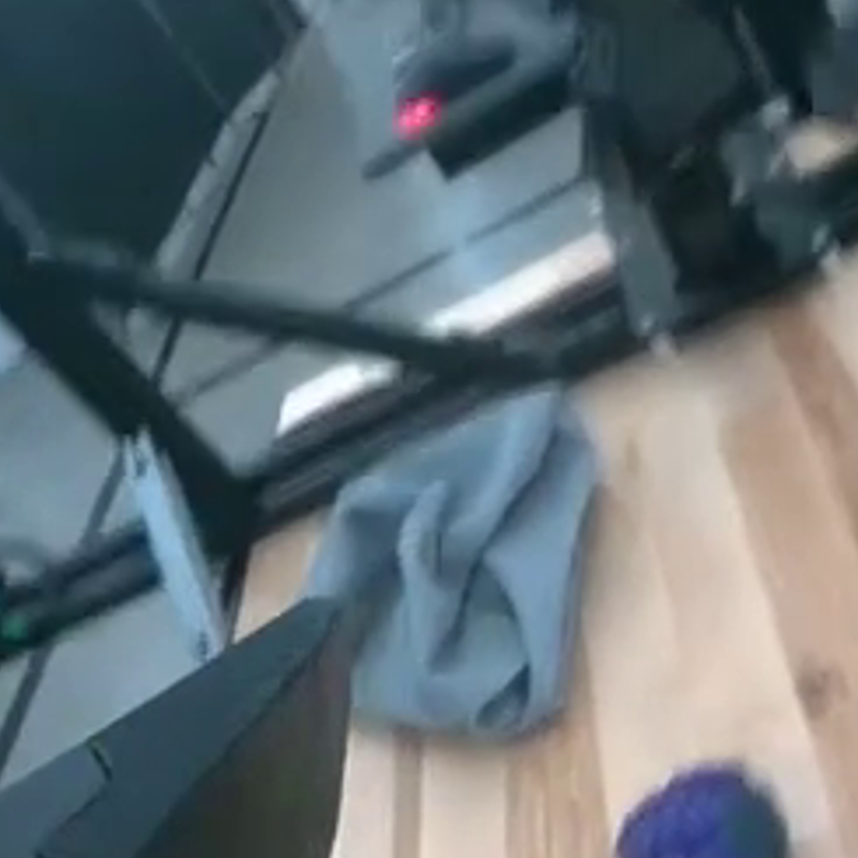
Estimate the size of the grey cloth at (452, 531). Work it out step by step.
Actual span ≈ 16.0 cm
Edge pixels: (424, 730), (468, 422)
Span in pixels = sqrt((468 - 424)^2 + (730 - 422)^2) = 311 px
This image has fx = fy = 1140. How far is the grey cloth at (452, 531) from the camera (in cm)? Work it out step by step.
Distance from the camera = focal length * actual span / span in pixels = 1140 * 16.0 / 311 = 58.6 cm
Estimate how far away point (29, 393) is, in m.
4.073
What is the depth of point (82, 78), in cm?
417.8
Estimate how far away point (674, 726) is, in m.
0.474
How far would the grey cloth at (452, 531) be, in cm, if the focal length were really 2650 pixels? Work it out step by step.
Distance from the camera = focal length * actual span / span in pixels = 2650 * 16.0 / 311 = 136.3 cm
